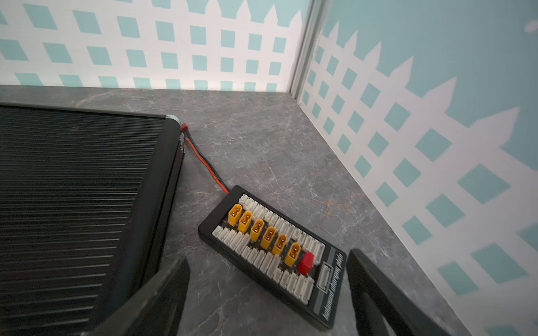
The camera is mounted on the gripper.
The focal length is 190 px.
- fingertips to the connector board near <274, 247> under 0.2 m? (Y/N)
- Y
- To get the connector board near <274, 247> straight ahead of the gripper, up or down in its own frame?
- down
